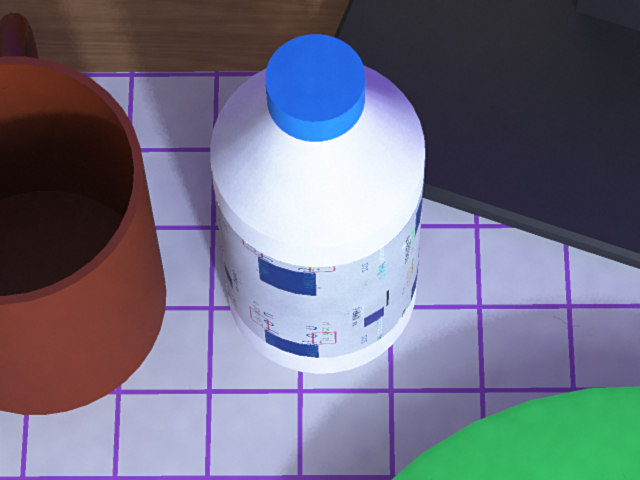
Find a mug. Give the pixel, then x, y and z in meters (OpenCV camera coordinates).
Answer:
(62, 229), at (-0.094, -0.004, 0.804)

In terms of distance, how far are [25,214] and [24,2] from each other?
0.306 ft

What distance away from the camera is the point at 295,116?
2.145ft

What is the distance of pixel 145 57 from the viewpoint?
2.754ft

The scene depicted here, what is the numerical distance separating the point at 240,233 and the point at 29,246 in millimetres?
127

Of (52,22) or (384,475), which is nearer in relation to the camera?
(384,475)

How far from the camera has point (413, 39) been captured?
0.829m

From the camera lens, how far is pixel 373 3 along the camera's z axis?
836 millimetres

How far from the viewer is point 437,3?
83.6cm

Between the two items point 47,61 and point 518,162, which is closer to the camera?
point 47,61

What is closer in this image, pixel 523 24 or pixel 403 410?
pixel 403 410

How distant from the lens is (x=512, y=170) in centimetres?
80.5

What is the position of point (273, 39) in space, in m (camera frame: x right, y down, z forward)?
(-0.018, -0.077, 0.842)

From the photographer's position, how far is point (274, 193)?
0.681 m

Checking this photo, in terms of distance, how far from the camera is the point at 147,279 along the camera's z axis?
29.41 inches

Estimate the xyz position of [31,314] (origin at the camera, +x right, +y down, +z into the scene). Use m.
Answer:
(-0.092, 0.024, 0.699)

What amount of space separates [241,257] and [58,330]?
6.4cm

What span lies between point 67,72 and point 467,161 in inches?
6.38
